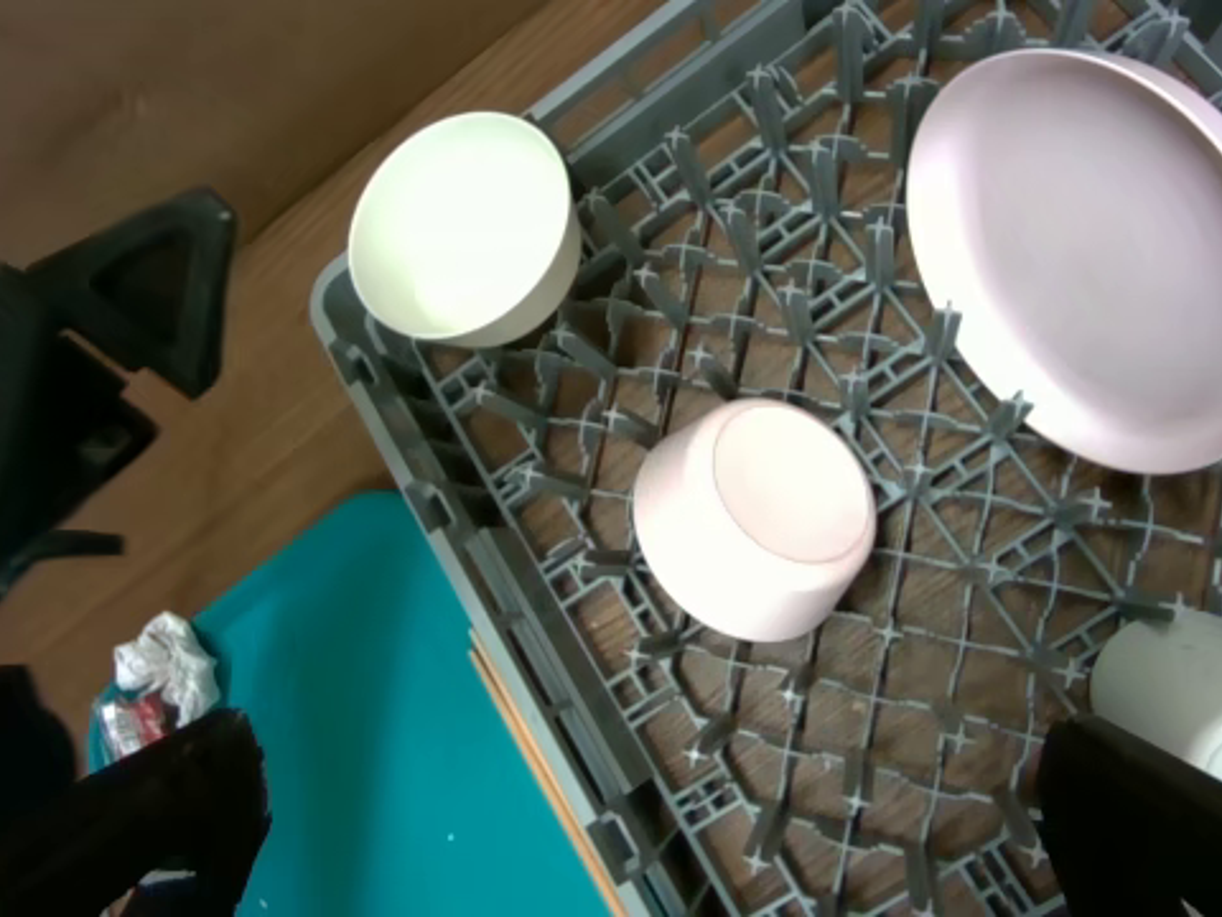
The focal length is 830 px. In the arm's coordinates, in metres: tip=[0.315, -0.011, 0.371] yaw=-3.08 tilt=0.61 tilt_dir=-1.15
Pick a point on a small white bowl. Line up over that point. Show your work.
Small white bowl: at (464, 233)
Spot straight below the gripper: (808, 619)
Offset right in the image ≈ -0.167 m
Offset up in the image ≈ 0.191 m
Image right, in the arm's axes = (cos(yaw), sin(yaw)) = (cos(-3.08), sin(-3.08)) = (-0.998, -0.062)
Image up, in the arm's axes = (-sin(yaw), cos(yaw)) = (0.062, -0.998)
Move = offset right · image right + offset up · image up = -0.167 · (-0.998, -0.062) + 0.191 · (0.062, -0.998) = (0.179, -0.180) m
Target = tip + move = (0.315, -0.011) + (0.179, -0.180) = (0.494, -0.191) m
Distance to move = √(0.179² + (-0.180)²) = 0.254 m
Lined up to begin with (within 0.02 m)? 0.254 ≥ 0.02, so no
